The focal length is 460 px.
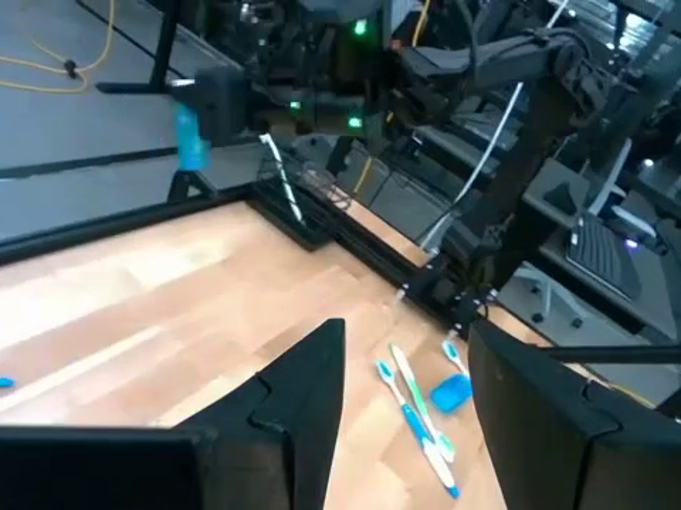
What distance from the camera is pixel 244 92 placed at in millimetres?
410

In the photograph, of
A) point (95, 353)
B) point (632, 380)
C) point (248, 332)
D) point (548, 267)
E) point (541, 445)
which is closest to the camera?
point (541, 445)

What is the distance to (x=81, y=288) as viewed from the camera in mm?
515

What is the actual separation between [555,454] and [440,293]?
0.697 m

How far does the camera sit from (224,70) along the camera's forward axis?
38.3 centimetres

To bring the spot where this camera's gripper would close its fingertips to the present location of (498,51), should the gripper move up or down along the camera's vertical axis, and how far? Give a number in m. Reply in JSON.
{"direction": "up", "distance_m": 0.241}

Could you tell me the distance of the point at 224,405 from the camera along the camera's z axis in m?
0.065

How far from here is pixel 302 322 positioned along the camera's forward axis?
2.030 ft

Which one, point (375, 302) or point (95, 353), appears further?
point (375, 302)

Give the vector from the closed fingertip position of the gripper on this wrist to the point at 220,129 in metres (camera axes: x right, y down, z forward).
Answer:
(-0.117, -0.127, 0.287)

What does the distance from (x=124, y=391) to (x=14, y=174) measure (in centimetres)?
183.4

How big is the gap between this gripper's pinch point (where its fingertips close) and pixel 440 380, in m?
0.569

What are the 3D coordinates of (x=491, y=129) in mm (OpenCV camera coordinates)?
(402, -333, 1201)

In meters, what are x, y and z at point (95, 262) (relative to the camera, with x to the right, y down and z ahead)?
(-0.288, 0.009, 0.553)

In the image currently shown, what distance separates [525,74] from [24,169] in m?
2.040

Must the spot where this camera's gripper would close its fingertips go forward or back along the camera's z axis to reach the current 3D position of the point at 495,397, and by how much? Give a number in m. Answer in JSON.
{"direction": "back", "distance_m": 0.022}

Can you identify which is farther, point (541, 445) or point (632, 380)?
point (632, 380)

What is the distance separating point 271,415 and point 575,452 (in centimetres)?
4.1

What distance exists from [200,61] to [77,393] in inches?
149.45

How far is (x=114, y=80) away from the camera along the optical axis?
285.8cm

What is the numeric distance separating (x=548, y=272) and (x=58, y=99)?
251.3cm

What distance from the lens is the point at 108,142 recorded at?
230.5cm

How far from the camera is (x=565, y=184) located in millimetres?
1119

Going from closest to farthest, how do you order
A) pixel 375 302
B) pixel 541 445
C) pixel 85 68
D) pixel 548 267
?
pixel 541 445
pixel 375 302
pixel 548 267
pixel 85 68

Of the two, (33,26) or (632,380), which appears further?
(33,26)

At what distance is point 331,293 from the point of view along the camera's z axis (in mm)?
695

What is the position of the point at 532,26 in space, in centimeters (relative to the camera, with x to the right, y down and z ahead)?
(44.9, -53.5, 104.6)
